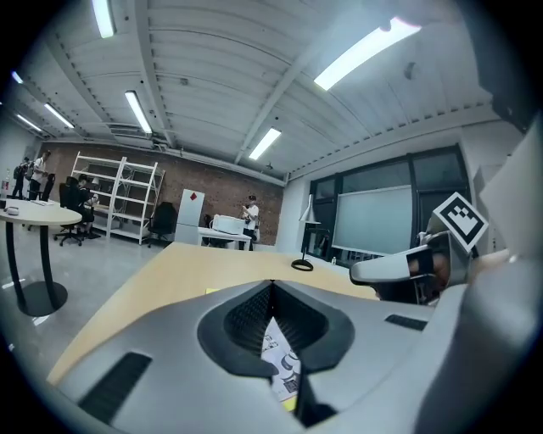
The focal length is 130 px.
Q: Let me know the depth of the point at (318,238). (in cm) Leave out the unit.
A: 331
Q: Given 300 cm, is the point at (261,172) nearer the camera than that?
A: no
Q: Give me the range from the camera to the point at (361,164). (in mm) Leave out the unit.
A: 2354
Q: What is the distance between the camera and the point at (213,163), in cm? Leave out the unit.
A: 331
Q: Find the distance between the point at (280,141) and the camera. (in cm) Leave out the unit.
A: 262
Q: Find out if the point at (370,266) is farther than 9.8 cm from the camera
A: yes
